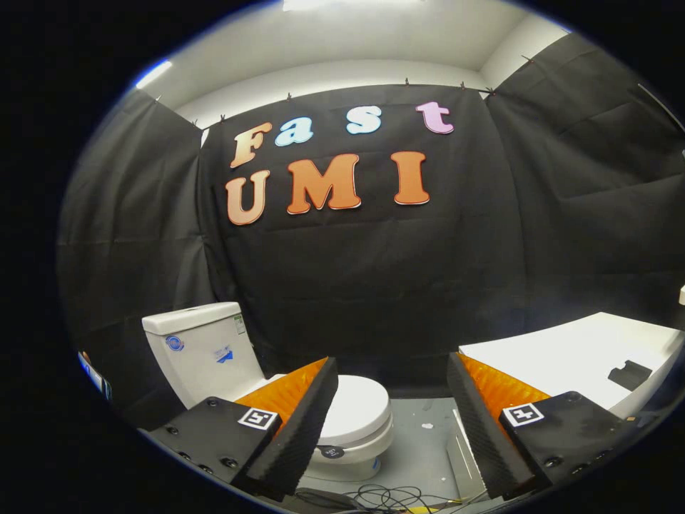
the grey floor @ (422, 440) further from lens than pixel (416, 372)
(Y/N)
N
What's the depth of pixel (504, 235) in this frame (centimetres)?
~93.7 centimetres
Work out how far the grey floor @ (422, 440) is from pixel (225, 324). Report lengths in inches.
~32.0 inches
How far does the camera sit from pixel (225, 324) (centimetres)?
~67.7 centimetres
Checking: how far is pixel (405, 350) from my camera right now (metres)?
~1.068 metres
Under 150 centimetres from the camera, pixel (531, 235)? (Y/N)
Y
